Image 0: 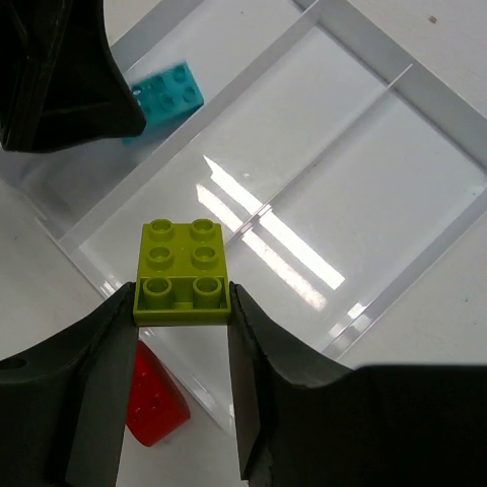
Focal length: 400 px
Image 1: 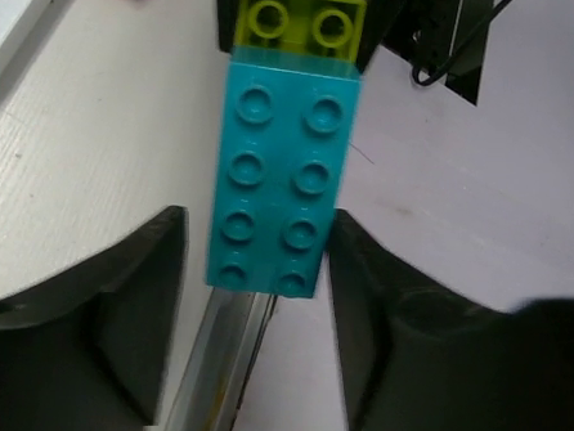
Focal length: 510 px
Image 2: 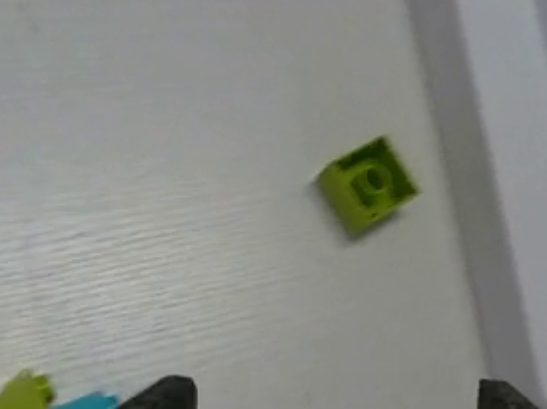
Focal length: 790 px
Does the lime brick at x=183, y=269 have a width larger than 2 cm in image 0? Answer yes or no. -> yes
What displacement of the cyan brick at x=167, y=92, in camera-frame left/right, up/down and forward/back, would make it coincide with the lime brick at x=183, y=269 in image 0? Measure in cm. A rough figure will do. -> 2 right / 12 down / 15 back
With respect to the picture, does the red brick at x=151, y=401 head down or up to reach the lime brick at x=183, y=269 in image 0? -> up
